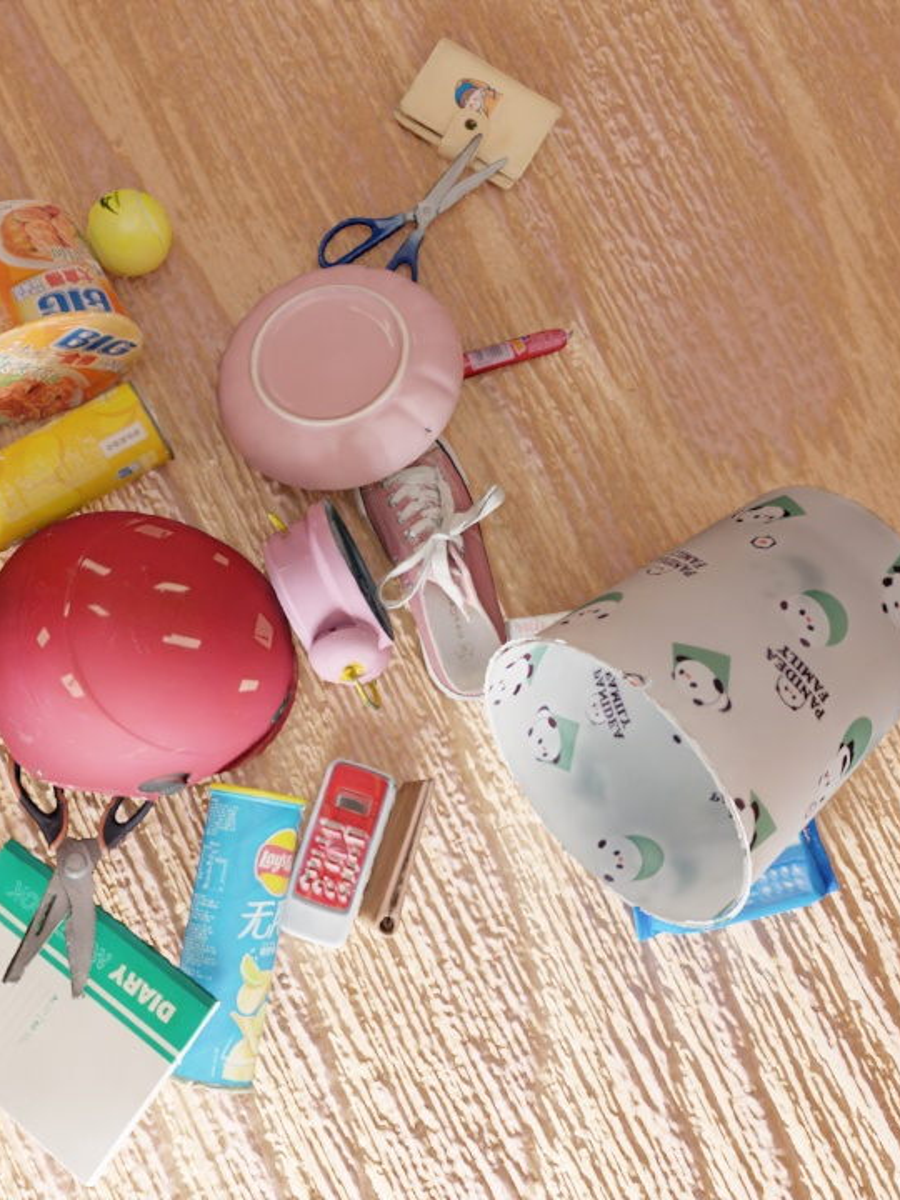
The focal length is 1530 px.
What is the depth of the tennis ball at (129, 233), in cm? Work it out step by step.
Edges: (129, 188), (129, 278)
Physical size across the view ≈ 6.9 cm
Size in pixels = 278 - 188 = 90 px
Distance from the camera = focal length · physical size / size in pixels = 1530 · 6.9 / 90 = 117.3 cm
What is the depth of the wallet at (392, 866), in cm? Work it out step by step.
Edges: (416, 779), (377, 932)
Physical size across the view ≈ 11.4 cm
Size in pixels = √((416 - 377)² + (932 - 779)²) = 158 px
Distance from the camera = focal length · physical size / size in pixels = 1530 · 11.4 / 158 = 110.4 cm
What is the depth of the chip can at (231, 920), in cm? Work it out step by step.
Edges: (258, 790), (206, 1085)
Physical size across the view ≈ 21.5 cm
Size in pixels = √((258 - 206)² + (1085 - 790)²) = 300 px
Distance from the camera = focal length · physical size / size in pixels = 1530 · 21.5 / 300 = 109.7 cm
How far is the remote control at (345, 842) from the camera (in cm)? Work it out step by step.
Edges: (364, 765), (308, 941)
Physical size across the view ≈ 13.8 cm
Size in pixels = √((364 - 308)² + (941 - 765)²) = 185 px
Distance from the camera = focal length · physical size / size in pixels = 1530 · 13.8 / 185 = 114.1 cm
